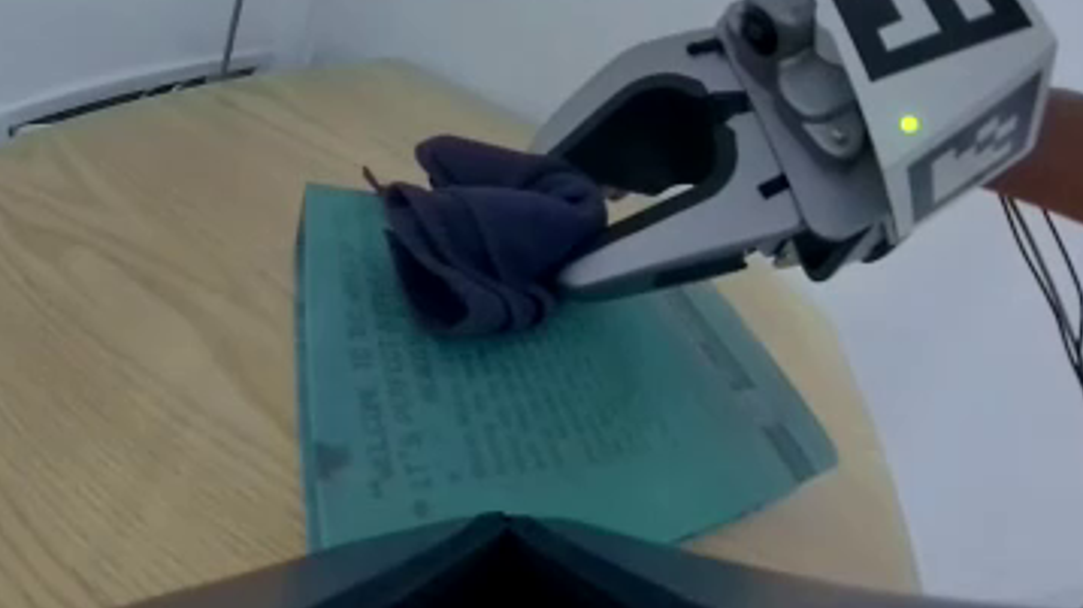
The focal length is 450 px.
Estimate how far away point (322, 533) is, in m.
0.108
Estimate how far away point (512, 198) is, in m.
0.158
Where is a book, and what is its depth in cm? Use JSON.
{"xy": [527, 412], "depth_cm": 14.5}
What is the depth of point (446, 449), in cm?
12.4
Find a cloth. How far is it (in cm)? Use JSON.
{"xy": [482, 246], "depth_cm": 15.5}
